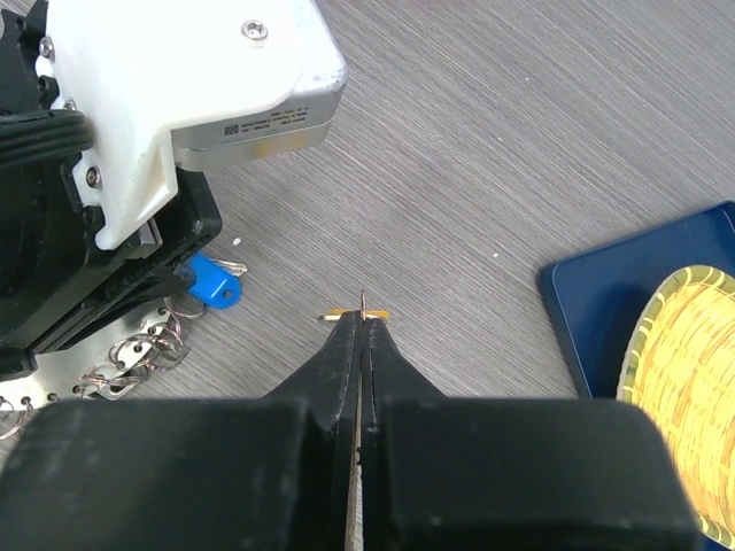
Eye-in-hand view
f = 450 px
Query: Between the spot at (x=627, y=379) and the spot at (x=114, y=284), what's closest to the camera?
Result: spot at (x=114, y=284)
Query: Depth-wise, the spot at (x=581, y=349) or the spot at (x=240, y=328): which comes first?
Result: spot at (x=240, y=328)
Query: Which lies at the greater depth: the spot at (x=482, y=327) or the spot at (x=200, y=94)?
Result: spot at (x=482, y=327)
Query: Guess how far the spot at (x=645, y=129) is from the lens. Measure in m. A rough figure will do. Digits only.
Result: 0.38
